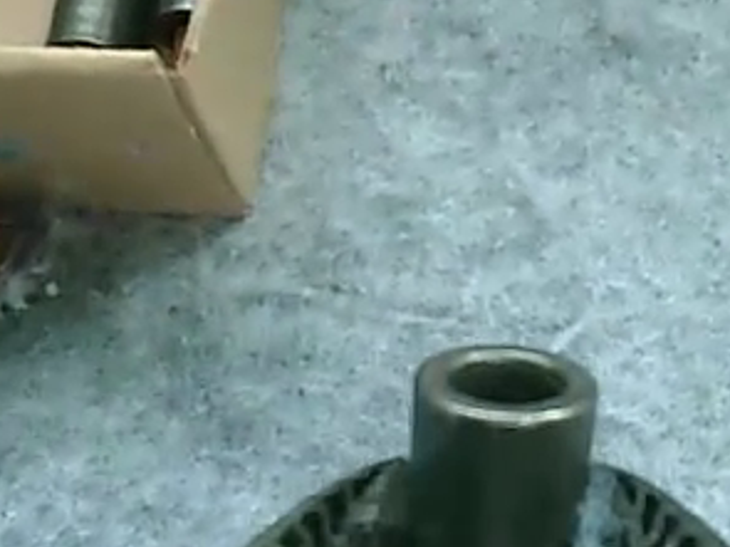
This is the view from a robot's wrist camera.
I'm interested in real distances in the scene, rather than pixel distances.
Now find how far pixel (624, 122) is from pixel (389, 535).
13.1 cm
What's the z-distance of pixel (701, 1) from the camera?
22.6 cm
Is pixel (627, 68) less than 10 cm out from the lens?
no
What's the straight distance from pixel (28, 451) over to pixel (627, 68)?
13.5 cm
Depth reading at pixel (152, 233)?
22.5 cm
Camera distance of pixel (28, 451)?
21.2 cm
